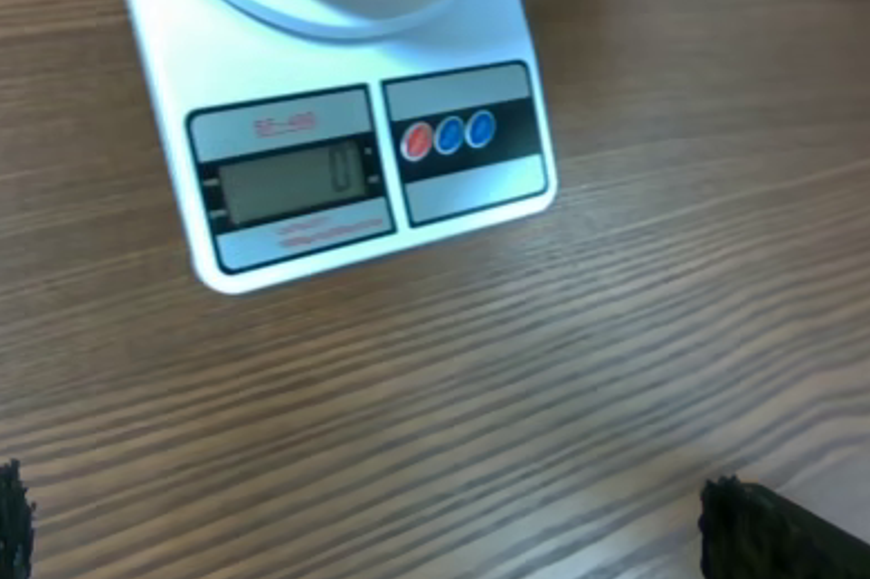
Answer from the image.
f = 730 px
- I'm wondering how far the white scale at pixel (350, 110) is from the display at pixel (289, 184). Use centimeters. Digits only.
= 3.5
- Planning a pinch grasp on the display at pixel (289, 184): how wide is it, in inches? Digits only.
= 0.8
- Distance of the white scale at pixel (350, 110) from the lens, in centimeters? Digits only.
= 25.9
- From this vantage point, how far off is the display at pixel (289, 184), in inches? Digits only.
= 9.8
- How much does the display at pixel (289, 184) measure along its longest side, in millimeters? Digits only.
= 50
